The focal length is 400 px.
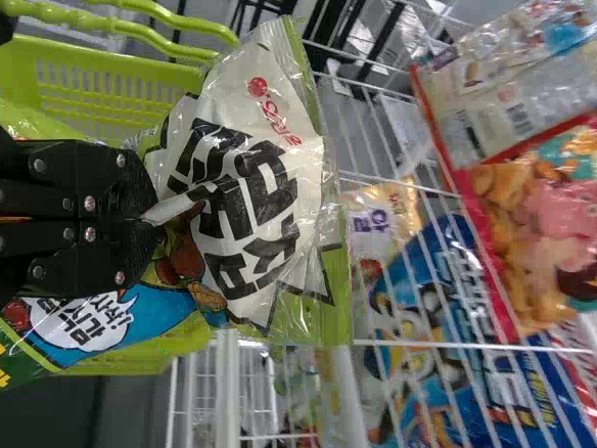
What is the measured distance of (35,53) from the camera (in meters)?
0.419

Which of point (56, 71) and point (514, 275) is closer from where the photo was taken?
point (514, 275)

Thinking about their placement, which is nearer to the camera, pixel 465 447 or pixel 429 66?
pixel 465 447

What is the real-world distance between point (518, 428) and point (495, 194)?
200 millimetres

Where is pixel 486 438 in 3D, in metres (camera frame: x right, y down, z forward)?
(0.158, 0.181, 0.341)

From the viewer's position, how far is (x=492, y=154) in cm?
40.5

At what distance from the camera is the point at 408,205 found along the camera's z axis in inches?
23.16

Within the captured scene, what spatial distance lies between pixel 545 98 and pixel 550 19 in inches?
3.22

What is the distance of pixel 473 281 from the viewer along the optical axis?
412 mm

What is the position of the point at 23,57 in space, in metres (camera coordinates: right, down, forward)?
(-0.293, -0.177, 0.419)

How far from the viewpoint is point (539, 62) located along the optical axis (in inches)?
15.12

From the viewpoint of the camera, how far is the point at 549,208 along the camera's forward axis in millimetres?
328

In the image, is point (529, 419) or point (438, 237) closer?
point (529, 419)

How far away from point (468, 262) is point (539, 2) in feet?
0.896

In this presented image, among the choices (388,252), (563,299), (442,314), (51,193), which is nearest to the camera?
(51,193)

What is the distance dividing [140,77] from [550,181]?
44.3 centimetres

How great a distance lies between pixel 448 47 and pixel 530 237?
24.1 cm

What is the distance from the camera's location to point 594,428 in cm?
32.0

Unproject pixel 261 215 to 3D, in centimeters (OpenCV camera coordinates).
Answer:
(-1.5, -0.4, 16.6)

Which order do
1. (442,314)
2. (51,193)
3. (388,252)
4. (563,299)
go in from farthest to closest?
(388,252)
(442,314)
(563,299)
(51,193)

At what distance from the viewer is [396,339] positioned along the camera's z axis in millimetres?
439

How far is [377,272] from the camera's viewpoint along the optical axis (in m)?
0.524
